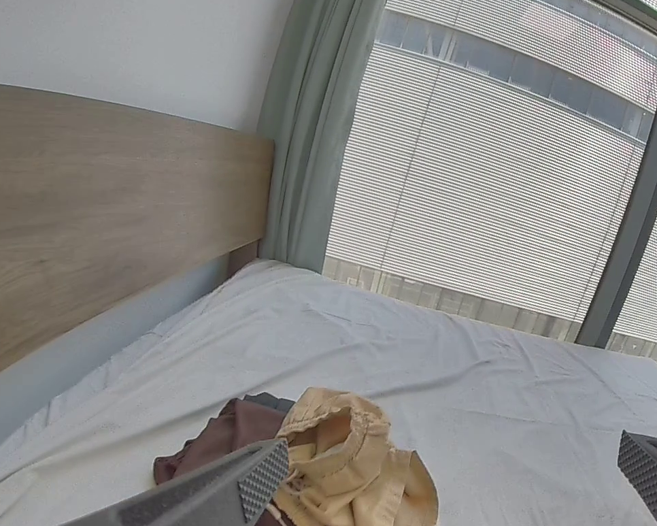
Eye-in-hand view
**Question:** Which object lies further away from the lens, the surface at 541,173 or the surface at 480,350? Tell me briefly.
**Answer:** Probably the surface at 541,173.

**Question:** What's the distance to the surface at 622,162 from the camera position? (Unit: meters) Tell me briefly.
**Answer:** It's 1.23 m away.

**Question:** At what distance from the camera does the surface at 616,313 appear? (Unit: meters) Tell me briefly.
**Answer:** It's 1.25 m away.

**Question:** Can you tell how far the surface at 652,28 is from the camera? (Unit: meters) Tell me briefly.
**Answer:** That's 1.01 m.

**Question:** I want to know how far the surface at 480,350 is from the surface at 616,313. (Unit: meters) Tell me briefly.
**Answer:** They're about 0.83 m apart.

